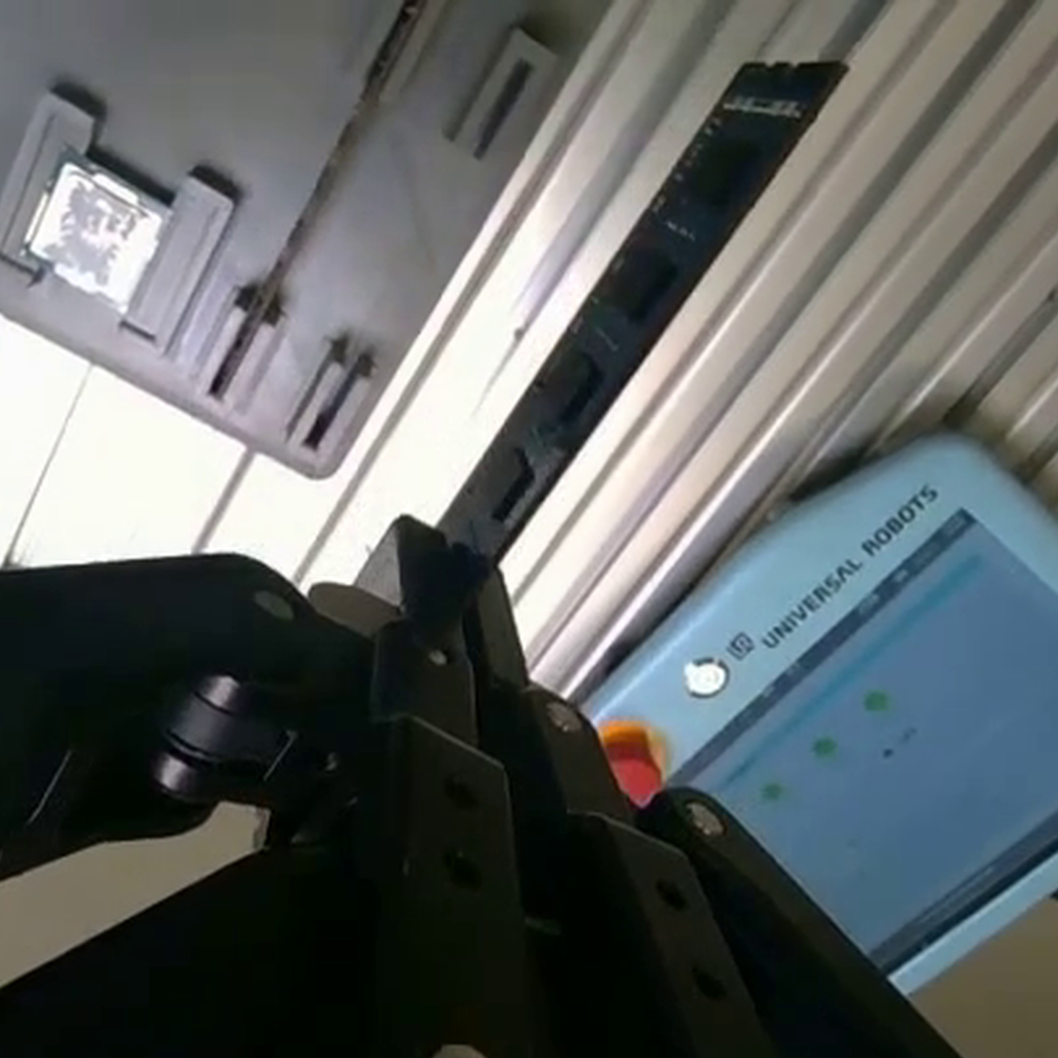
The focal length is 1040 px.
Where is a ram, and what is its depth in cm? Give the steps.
Position in the image: (633, 286)
Endpoints: (463, 537), (796, 65)
Size in the image = √((796 − 463)² + (537 − 65)²) = 578 px
Physical size ≈ 7.5 cm
Distance from the camera = focal length × physical size / size in the image = 1040 × 7.5 / 578 = 13.5 cm
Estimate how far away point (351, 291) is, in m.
0.35
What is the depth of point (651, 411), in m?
0.38
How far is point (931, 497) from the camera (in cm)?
35.9
